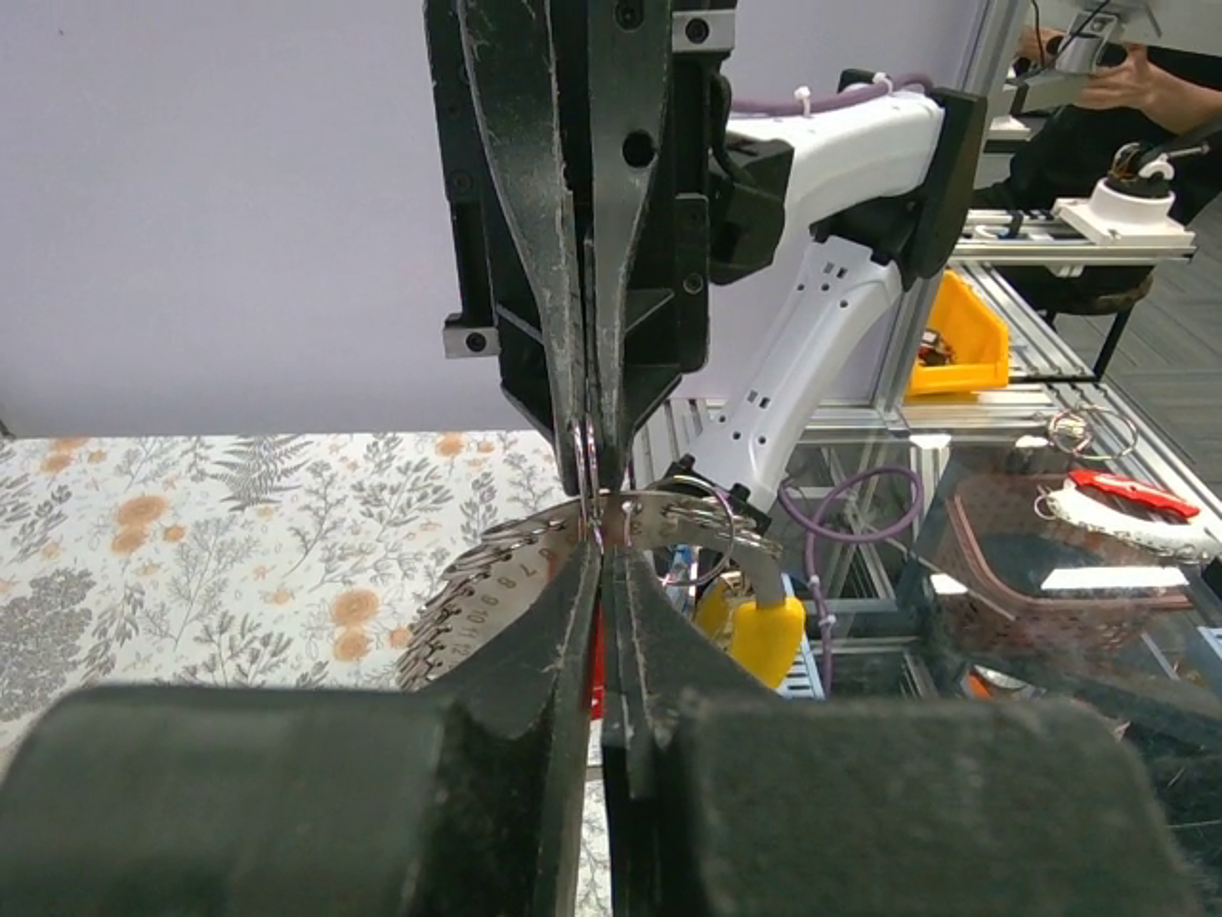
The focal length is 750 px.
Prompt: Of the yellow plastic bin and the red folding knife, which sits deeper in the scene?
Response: the yellow plastic bin

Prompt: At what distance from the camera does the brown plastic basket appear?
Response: 632 millimeters

